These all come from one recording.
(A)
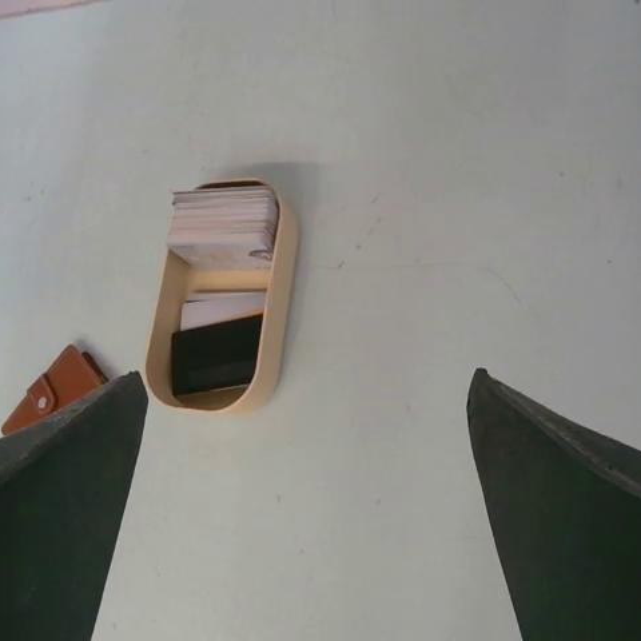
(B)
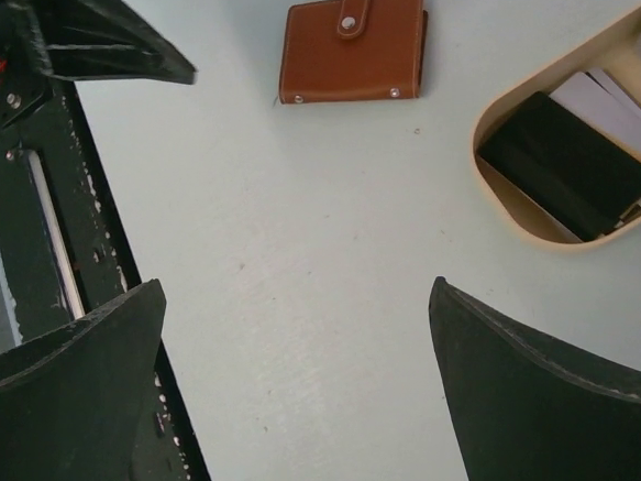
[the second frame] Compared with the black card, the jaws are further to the left in the image.
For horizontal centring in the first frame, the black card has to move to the right.
